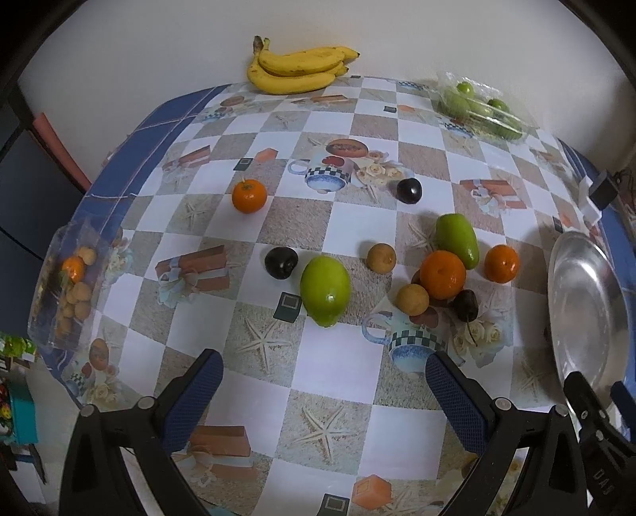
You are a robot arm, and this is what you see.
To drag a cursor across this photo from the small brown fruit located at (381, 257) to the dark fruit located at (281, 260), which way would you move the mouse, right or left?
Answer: left
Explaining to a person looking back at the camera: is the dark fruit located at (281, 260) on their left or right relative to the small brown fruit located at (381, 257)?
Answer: right
